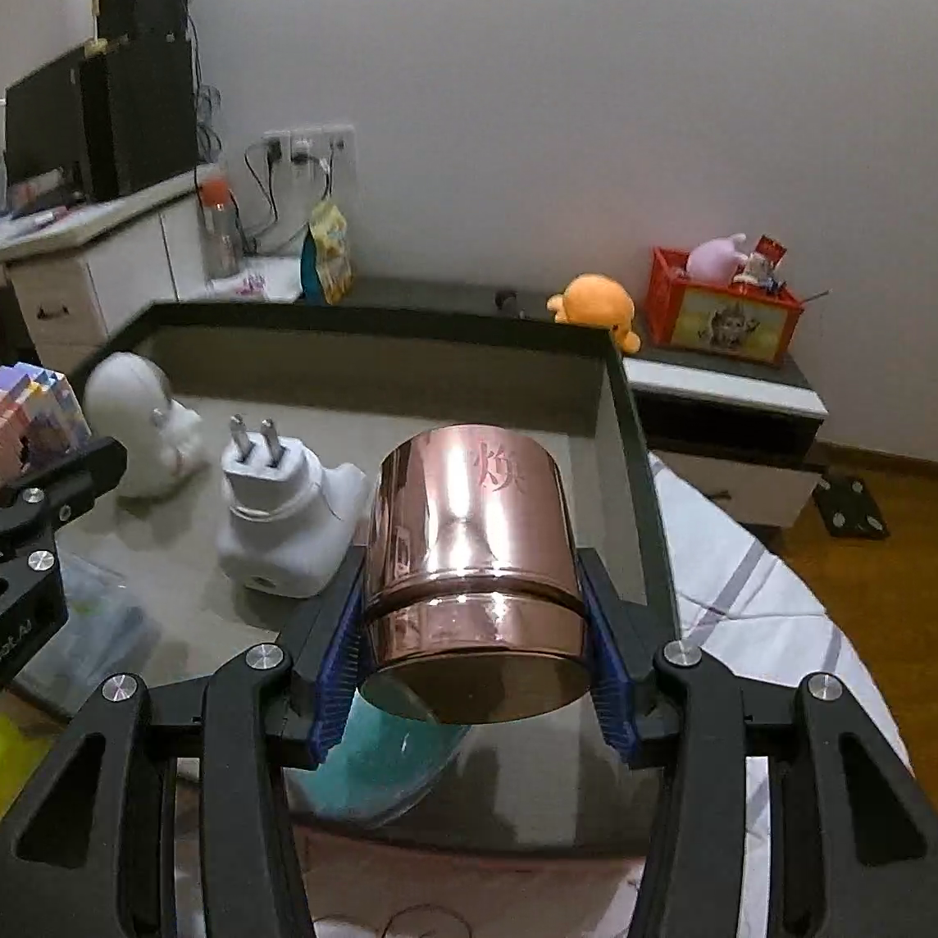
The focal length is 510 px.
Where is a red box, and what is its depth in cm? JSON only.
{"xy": [731, 321], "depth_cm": 94.7}
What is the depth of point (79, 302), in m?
0.756
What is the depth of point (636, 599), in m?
0.149
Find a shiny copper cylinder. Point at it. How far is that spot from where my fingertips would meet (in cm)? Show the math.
Where the fingertips would meet: pixel (472, 573), depth ≈ 12.9 cm
Shiny copper cylinder: pixel (476, 632), depth ≈ 8.0 cm
Ahead = object depth - fingertip depth = 8.0 - 12.9 = -4.9 cm
Right of the fingertips ≈ 0.0 cm
Down from the fingertips ≈ -0.3 cm
Total distance = √(ahead² + right² + down²) = √((-4.9)² + 0.0² + (-0.3)²) = 4.9 cm
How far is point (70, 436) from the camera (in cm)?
13.6
